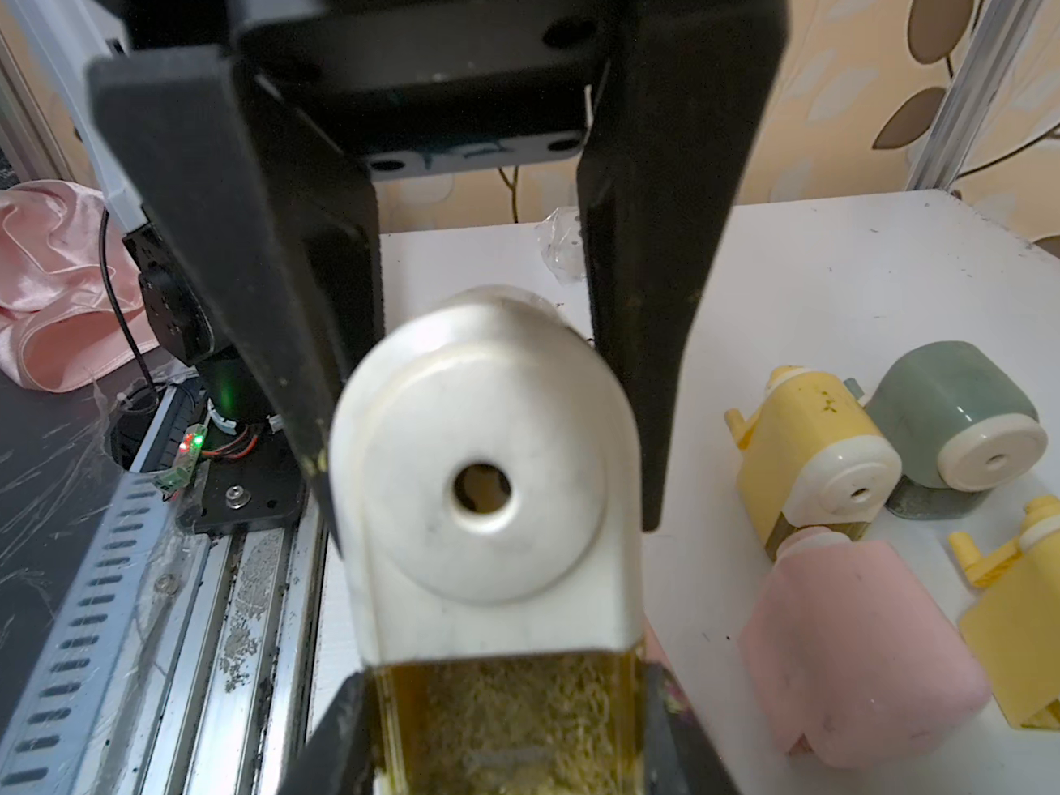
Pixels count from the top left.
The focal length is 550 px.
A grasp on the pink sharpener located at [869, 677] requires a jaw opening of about eight centimetres.
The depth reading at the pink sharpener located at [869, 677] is twenty centimetres.
